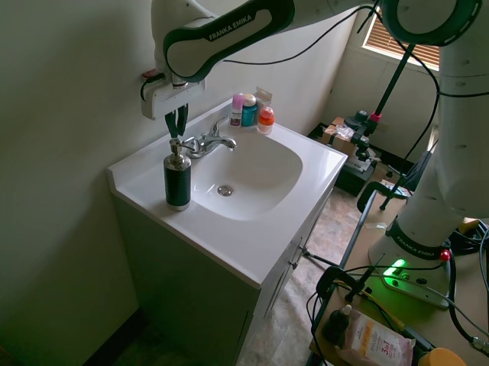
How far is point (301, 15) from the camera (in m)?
0.509
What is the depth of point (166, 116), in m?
0.788
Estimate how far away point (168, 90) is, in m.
0.719
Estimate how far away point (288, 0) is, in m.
0.489
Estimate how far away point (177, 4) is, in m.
0.603
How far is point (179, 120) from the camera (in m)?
0.839
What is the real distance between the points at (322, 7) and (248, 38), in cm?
12.9
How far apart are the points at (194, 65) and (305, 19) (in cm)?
21.0
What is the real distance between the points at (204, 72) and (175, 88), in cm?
18.3
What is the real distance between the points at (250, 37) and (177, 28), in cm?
19.6
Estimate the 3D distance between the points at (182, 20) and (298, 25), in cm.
24.8
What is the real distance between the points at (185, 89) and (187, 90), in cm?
0.9
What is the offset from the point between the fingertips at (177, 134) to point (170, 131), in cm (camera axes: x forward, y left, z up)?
-2.7, 1.5, 0.4
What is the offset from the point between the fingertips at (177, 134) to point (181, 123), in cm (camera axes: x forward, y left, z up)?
-1.6, -1.4, 2.9
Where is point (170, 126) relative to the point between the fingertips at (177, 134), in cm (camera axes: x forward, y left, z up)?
-4.4, 1.1, 1.3
